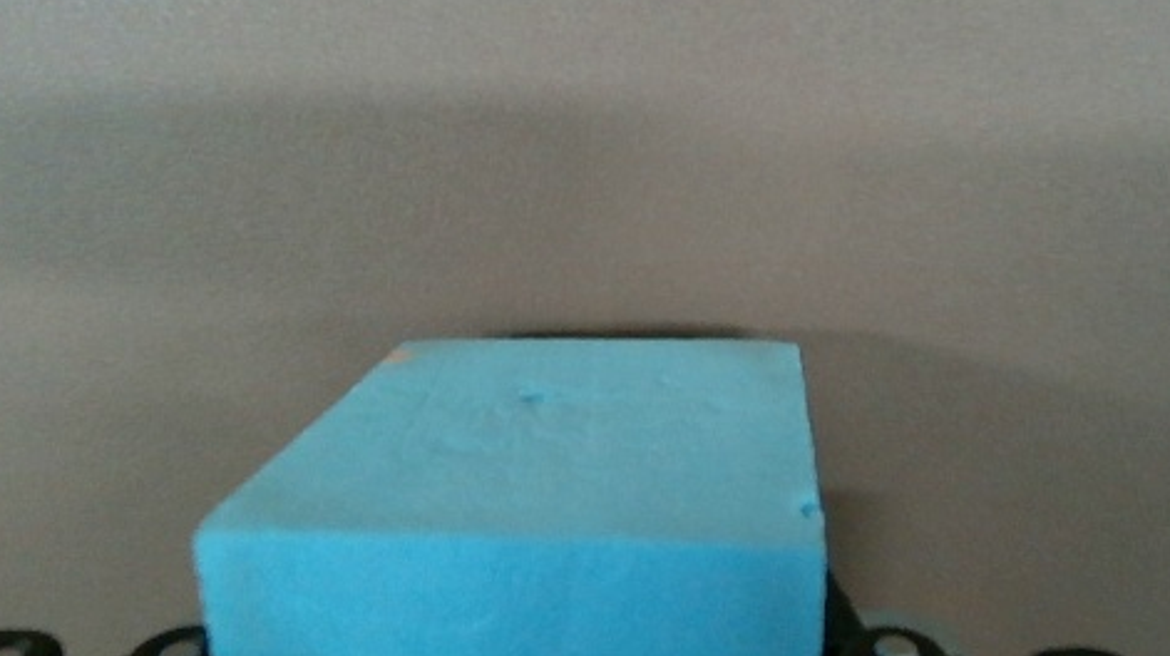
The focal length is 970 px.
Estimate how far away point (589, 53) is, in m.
0.155
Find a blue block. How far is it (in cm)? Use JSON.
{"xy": [527, 570], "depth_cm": 9.0}
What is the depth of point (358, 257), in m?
0.163
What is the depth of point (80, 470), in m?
0.174
